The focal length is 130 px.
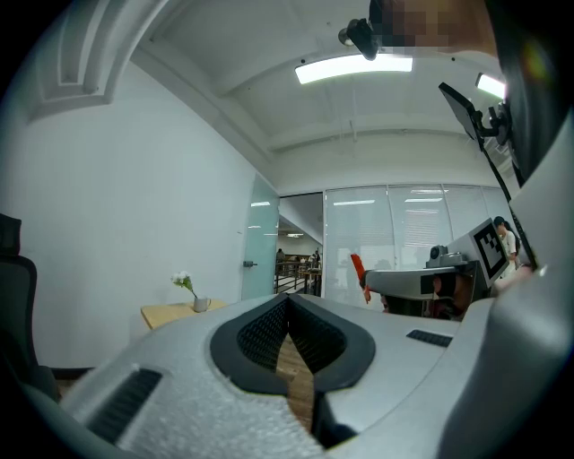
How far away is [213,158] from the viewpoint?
1.34 m

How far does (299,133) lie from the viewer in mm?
2281

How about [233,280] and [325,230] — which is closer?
[233,280]

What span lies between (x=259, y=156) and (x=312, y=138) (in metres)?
1.09

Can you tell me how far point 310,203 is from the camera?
3.12m

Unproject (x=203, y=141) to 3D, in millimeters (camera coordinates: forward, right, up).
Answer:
(1193, -926, 956)

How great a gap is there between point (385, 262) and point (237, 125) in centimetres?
312.6

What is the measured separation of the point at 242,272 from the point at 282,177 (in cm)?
200.0

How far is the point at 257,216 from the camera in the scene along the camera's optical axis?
2019 millimetres

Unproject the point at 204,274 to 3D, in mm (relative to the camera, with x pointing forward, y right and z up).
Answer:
(1242, -861, -489)

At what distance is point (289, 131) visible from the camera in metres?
2.37

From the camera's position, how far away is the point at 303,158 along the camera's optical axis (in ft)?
8.69

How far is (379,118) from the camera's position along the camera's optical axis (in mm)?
1751

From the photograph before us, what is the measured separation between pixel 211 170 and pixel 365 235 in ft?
7.51

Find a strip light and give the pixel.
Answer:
(353, 69)

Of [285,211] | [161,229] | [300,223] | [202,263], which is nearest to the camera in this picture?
[161,229]

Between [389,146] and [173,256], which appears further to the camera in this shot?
[389,146]

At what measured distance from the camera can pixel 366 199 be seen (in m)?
2.04
